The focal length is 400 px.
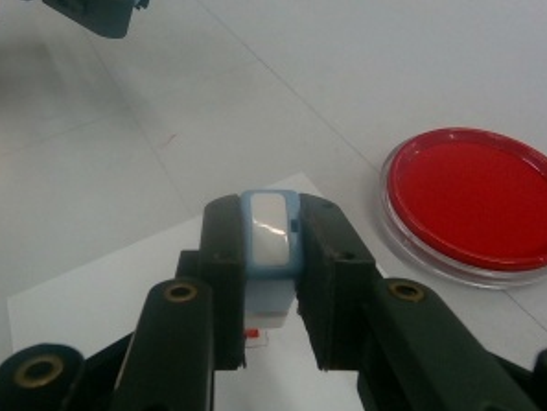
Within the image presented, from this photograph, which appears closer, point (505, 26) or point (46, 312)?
point (46, 312)

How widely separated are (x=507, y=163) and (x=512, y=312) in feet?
0.22

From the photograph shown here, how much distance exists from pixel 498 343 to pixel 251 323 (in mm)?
101

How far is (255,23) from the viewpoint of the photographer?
293mm

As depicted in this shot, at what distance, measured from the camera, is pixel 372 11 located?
11.84 inches

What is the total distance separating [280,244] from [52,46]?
27.8cm

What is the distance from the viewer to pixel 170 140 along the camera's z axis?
21.9cm

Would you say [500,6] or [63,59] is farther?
[500,6]

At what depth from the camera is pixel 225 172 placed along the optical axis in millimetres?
205

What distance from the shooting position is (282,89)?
24.6 centimetres

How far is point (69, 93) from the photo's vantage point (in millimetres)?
245

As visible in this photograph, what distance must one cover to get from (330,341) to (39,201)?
0.17 m

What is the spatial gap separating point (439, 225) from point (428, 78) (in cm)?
12.0

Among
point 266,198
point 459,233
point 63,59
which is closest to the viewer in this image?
point 266,198

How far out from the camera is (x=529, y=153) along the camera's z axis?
0.19m

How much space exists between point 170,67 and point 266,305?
211 mm

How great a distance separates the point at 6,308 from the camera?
15.8 cm

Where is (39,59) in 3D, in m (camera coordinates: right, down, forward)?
(-0.166, -0.104, 0.268)

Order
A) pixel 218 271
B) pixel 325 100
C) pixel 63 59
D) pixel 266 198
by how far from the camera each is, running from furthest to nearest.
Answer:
pixel 63 59 > pixel 325 100 > pixel 266 198 > pixel 218 271

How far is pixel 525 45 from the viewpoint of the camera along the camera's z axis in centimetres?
27.2

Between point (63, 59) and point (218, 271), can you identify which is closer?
point (218, 271)

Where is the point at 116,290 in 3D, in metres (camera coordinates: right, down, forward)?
(-0.066, 0.036, 0.164)

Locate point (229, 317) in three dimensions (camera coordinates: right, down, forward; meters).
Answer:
(-0.008, 0.021, 0.075)
